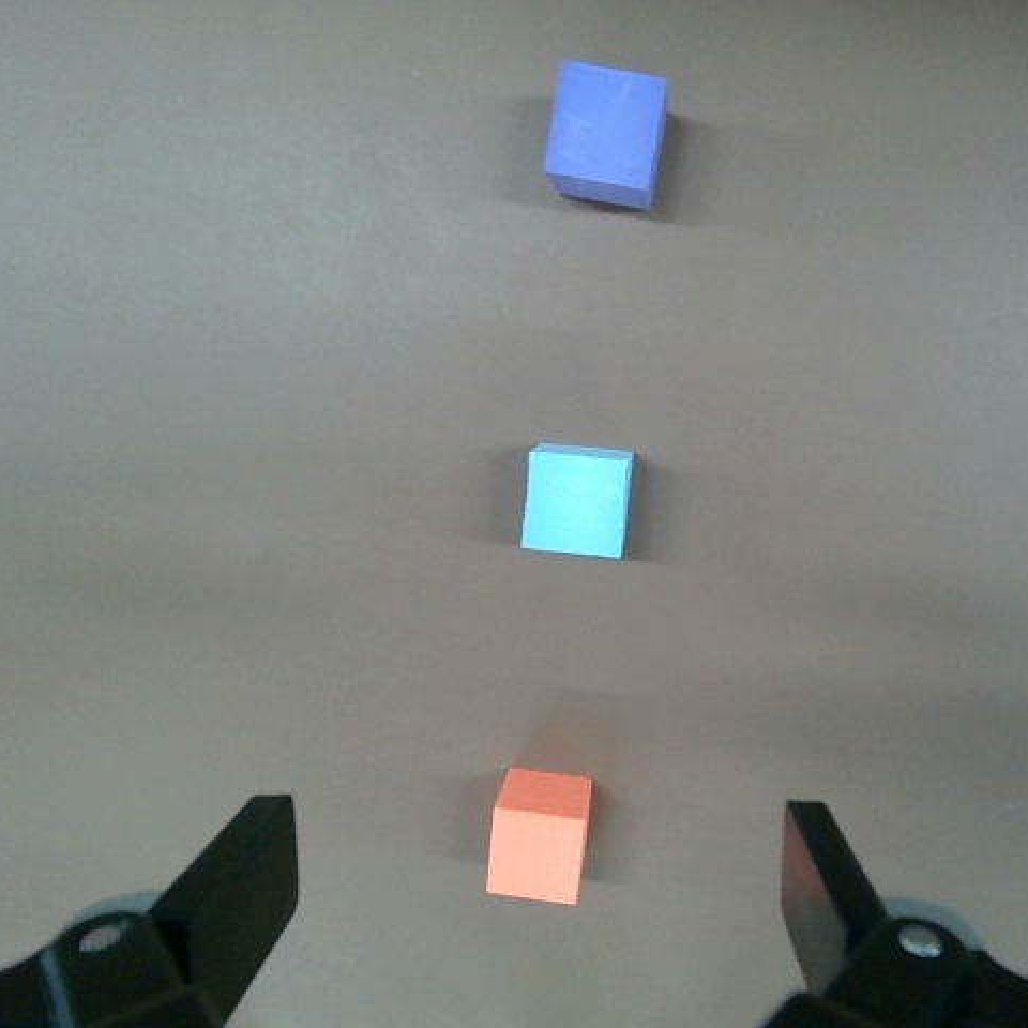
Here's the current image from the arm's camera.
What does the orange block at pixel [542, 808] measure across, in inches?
around 2.4 inches
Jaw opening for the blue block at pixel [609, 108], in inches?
around 2.4 inches
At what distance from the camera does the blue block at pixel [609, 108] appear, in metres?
around 0.458 metres
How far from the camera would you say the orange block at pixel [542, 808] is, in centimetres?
around 54.8 centimetres
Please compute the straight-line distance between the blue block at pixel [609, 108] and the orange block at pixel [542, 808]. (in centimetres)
around 43.2 centimetres
